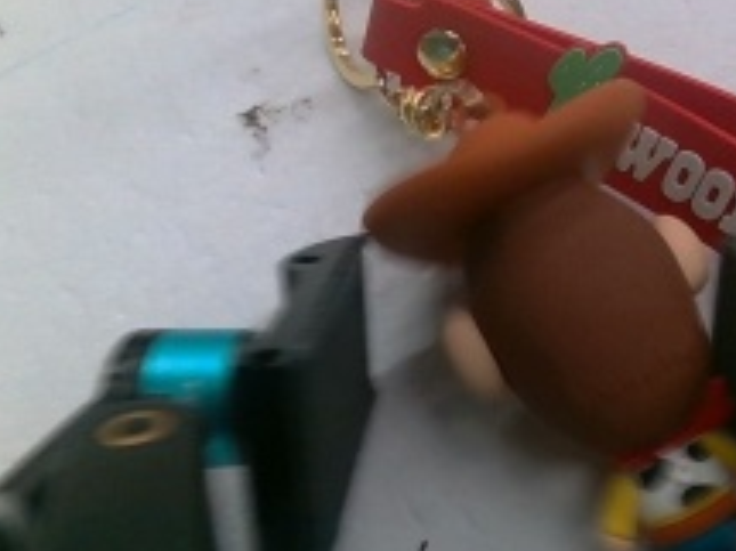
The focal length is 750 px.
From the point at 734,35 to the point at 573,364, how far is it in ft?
0.285

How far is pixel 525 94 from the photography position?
0.110 m

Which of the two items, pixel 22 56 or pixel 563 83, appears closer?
pixel 563 83

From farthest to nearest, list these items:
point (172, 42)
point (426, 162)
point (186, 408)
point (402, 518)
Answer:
1. point (172, 42)
2. point (426, 162)
3. point (402, 518)
4. point (186, 408)

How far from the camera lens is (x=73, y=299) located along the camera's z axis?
0.122 metres

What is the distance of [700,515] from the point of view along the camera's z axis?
0.079m

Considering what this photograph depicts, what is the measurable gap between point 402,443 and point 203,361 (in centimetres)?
3.8

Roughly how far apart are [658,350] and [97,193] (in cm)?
9.6

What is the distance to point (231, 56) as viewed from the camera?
0.144m

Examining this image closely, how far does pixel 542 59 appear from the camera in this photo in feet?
0.346

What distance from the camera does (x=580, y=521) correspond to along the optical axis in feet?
0.313

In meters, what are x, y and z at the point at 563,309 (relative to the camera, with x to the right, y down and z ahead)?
(0.023, 0.004, 0.085)

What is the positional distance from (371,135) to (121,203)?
4.3 centimetres

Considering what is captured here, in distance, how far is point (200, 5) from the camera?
15.2 centimetres

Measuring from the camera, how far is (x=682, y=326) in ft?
0.256

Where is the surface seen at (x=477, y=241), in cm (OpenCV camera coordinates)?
(1.3, -0.4, 8.5)

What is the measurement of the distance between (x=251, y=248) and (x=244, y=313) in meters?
0.012

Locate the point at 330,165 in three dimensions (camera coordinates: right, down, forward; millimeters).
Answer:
(-6, -19, 129)

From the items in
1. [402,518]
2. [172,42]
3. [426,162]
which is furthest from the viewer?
[172,42]

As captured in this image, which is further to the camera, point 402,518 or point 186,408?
point 402,518

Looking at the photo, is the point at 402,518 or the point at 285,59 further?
the point at 285,59

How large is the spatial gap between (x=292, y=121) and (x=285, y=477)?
77 mm

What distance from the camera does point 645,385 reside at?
80 mm
